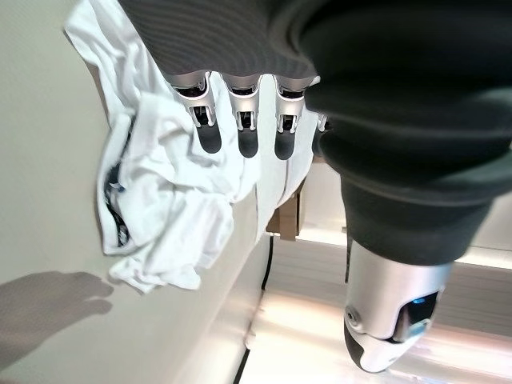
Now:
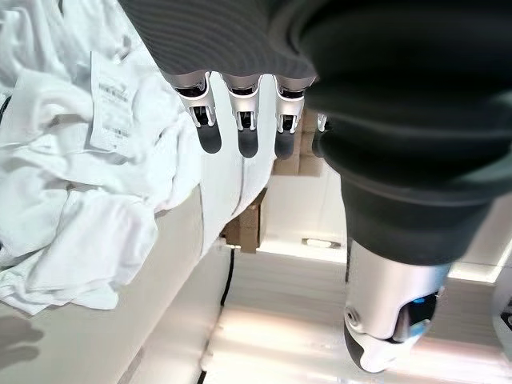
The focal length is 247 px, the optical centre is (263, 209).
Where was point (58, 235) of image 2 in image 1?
[167, 228]
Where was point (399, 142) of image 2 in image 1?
on the gripper
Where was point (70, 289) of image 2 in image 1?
[170, 272]
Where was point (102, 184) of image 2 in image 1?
[197, 185]
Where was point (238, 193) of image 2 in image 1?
[283, 185]
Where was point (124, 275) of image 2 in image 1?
[206, 260]
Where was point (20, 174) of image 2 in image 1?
[143, 180]
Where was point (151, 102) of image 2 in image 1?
[229, 109]
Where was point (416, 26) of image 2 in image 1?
on the gripper
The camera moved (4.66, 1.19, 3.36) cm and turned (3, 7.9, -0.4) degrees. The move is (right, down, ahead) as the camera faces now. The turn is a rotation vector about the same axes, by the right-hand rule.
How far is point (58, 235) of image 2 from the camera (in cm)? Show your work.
Match in image 1: (167, 228)
Lens distortion: small
Corrected for the turn = (167, 228) rotated by (-3, -7.9, 0.4) degrees = (124, 242)
Parallax in x = 124 - 58 = 66 px
Pixels from centre = 124 - 263 = -139 px
Depth = (focal length × move right - pixels from centre × move ahead) / parallax = (247 × 4.66 - (-139) × 3.36) / 66 = (1151.02 - (-467.04)) / 66 = 1618.06 / 66 = 24.5 cm
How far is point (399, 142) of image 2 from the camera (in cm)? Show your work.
Match in image 1: it moves with the camera, so can't triangulate
Estimated depth ≈ 4.7 cm
